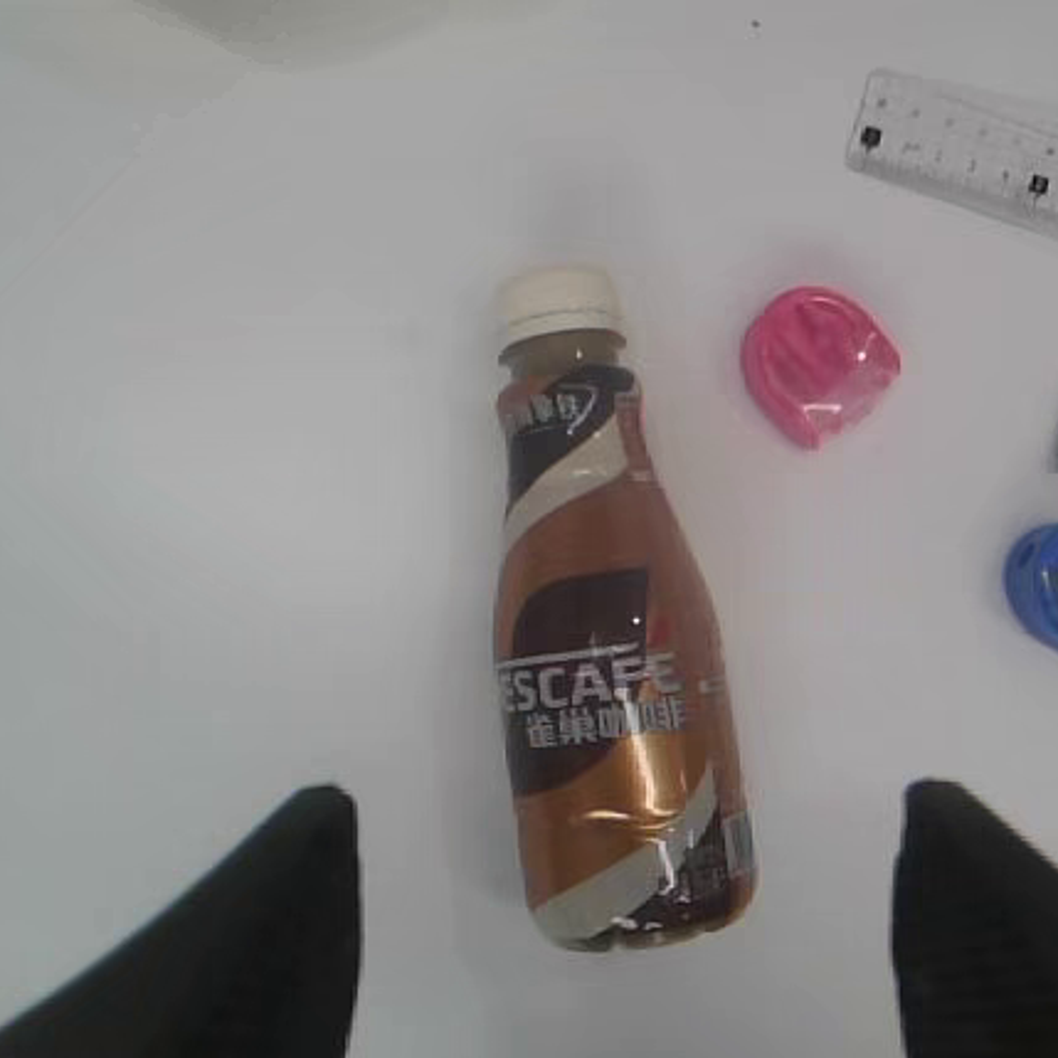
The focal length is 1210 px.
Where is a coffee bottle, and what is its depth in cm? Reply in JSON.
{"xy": [607, 716], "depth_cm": 27.8}
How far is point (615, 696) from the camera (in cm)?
27.8
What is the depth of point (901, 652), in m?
0.345
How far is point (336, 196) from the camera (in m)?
0.335
